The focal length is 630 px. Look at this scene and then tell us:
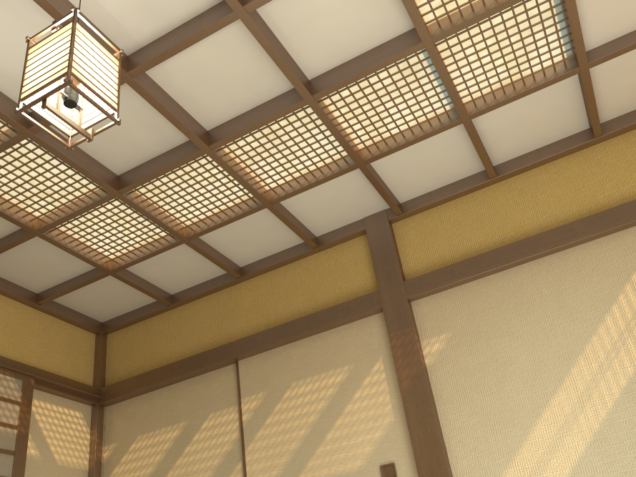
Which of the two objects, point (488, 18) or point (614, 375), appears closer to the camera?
point (488, 18)

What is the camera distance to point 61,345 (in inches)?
209

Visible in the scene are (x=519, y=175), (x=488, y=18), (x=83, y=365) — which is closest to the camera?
(x=488, y=18)

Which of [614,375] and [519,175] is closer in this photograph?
[614,375]

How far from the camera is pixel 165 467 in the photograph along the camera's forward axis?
4.89 m

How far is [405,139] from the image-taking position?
4.09m

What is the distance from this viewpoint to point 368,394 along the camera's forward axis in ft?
14.3

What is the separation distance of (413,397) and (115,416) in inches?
106

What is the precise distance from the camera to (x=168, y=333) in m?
5.43

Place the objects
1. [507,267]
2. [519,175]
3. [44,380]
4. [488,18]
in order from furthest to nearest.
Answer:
[44,380] > [519,175] > [507,267] > [488,18]

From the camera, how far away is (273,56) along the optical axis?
3.34 meters

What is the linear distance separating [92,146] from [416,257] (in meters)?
2.34

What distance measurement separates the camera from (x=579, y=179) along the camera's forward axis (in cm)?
432

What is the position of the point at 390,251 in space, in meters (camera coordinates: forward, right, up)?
(4.66, 0.53, -0.09)

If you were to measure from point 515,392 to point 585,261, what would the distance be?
3.10 ft

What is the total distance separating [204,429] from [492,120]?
3092mm

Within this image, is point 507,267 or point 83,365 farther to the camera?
point 83,365

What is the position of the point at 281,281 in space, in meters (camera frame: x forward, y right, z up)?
(5.10, -0.29, -0.35)

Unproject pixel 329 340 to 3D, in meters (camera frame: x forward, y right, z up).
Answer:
(4.67, 0.08, -0.75)

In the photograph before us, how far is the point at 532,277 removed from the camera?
4.17 m

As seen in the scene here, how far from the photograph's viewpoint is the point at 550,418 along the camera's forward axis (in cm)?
376

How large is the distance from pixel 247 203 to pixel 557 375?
2306 mm

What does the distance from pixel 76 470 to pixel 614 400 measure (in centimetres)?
395
